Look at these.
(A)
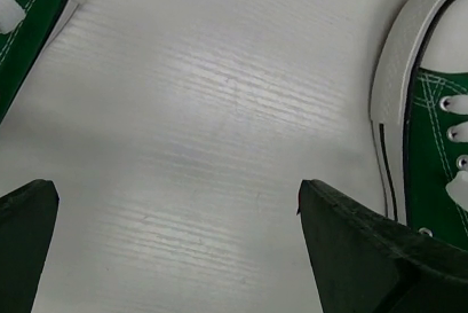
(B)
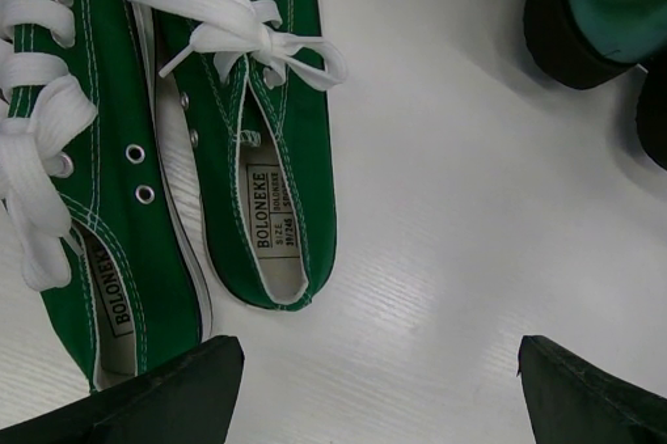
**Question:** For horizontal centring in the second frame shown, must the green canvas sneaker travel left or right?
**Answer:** Right.

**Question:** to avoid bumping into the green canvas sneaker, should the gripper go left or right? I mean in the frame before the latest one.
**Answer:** Left.

